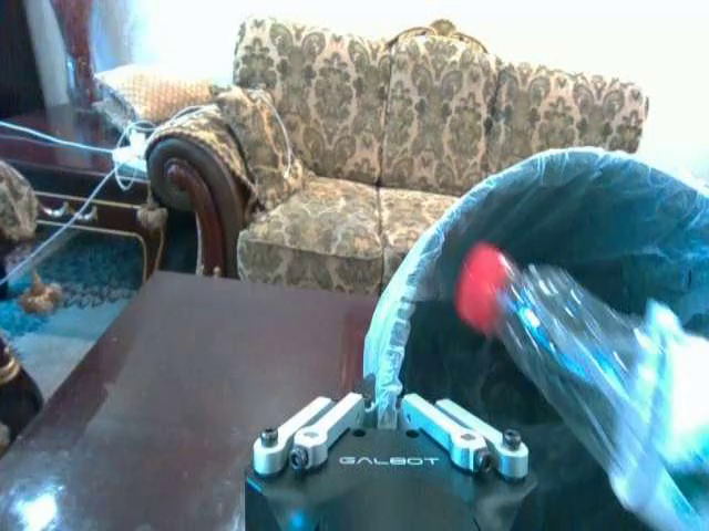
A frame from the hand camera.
Q: Give the depth of the point at x=88, y=181 relative to the camera. No need to be exact.
A: Around 1.3 m
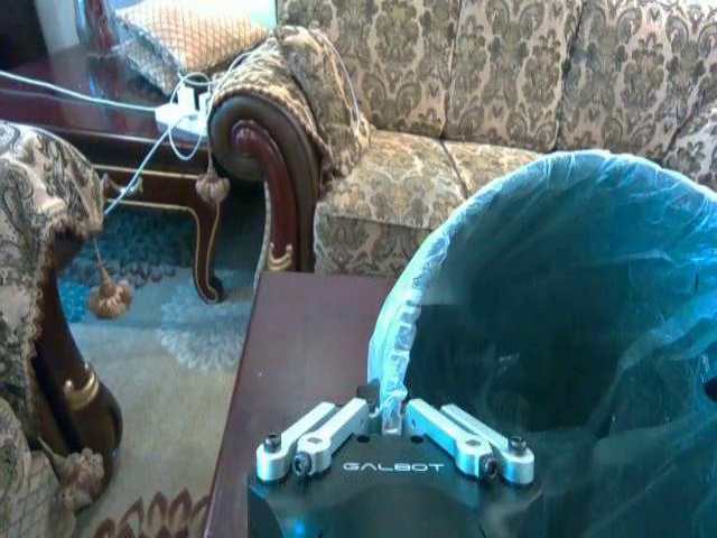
Q: Give the depth of the point at x=279, y=317 relative to the camera. No need to be exact.
A: Around 0.7 m
